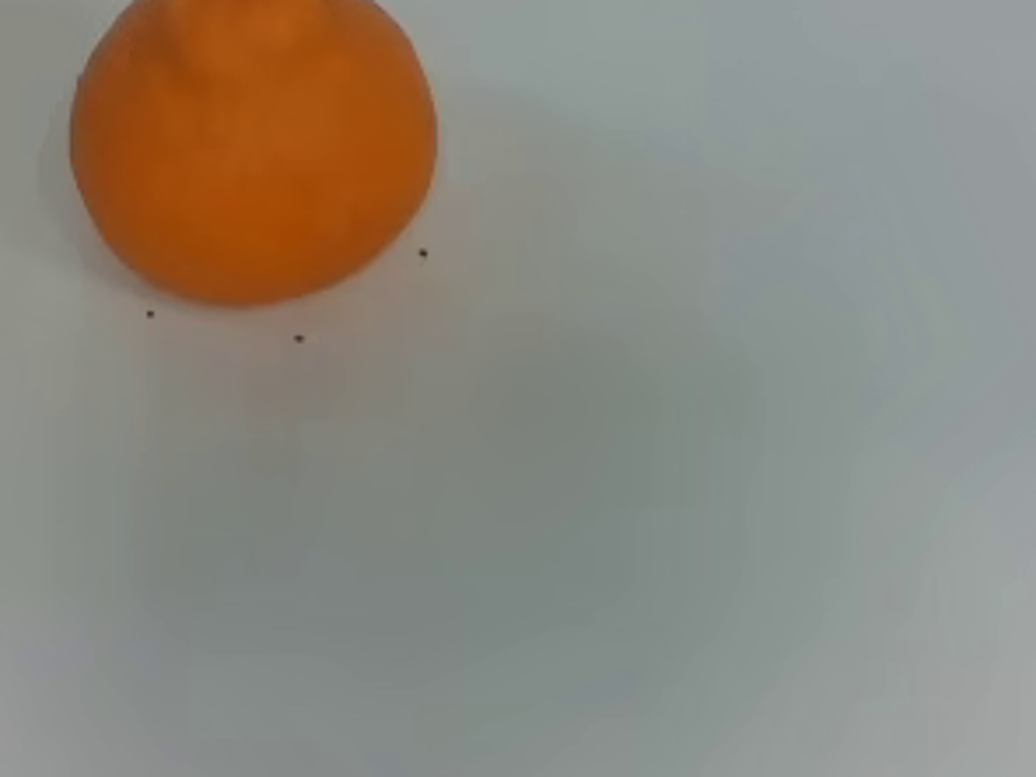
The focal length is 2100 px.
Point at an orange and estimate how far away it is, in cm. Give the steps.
Position in the image: (253, 113)
Opposite edges: (128, 265), (372, 4)
Size in the image = √((372 − 128)² + (265 − 4)²) = 357 px
Physical size ≈ 8.0 cm
Distance from the camera = focal length × physical size ÷ size in the image = 2100 × 8.0 ÷ 357 = 47.1 cm
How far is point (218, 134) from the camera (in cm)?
45.0
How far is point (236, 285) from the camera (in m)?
0.47
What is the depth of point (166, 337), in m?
0.49
